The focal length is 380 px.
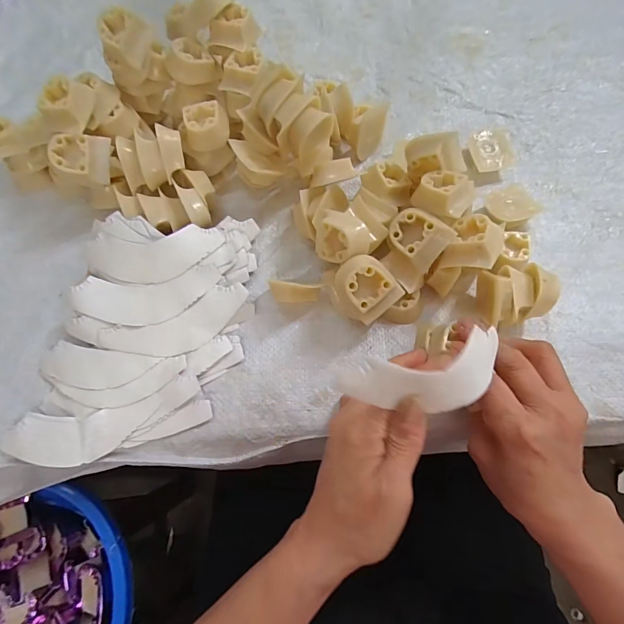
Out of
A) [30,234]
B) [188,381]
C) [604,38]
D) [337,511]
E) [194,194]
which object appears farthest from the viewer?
[604,38]

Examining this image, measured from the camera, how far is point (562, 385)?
0.239m

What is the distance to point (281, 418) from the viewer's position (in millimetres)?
289

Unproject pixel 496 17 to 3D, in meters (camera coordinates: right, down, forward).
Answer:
(0.212, -0.339, 0.435)

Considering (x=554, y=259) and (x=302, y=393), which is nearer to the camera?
(x=302, y=393)

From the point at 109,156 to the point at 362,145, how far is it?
0.219 meters

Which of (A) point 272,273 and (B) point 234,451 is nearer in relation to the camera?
(B) point 234,451

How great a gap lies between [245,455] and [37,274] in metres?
0.246

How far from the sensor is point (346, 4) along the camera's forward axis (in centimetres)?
45.3

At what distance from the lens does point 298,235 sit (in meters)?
0.346

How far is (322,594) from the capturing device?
8.38 inches

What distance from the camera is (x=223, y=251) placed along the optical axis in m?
0.312

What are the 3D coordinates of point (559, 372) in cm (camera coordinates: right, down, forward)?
(15.9, 3.9, 24.2)

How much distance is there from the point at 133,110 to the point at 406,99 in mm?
268

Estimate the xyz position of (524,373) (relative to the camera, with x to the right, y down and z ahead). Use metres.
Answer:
(0.133, 0.038, 0.236)

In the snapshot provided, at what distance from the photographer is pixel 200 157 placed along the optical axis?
13.45 inches

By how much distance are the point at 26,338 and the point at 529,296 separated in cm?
40.4

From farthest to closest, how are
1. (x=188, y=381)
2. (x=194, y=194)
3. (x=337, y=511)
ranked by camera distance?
(x=194, y=194) → (x=188, y=381) → (x=337, y=511)

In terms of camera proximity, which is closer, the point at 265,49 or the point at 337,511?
the point at 337,511

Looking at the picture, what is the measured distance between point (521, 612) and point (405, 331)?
266 mm

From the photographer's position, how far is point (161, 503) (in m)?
0.733

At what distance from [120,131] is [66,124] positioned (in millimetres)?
44

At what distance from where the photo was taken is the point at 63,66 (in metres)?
0.438
